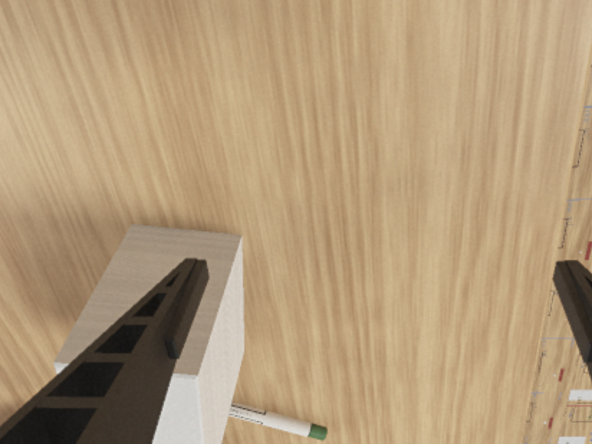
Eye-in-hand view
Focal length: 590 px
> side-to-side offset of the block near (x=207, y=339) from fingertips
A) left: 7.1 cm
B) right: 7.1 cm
A
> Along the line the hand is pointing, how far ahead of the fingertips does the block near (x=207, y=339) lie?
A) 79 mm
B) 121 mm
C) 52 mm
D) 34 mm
C
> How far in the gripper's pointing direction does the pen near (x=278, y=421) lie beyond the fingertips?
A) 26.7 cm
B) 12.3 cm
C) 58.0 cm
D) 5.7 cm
B
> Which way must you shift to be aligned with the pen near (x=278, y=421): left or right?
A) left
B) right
A
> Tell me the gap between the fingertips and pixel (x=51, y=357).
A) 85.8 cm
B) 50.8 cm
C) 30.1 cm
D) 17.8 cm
C
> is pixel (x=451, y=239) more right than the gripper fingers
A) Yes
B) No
A
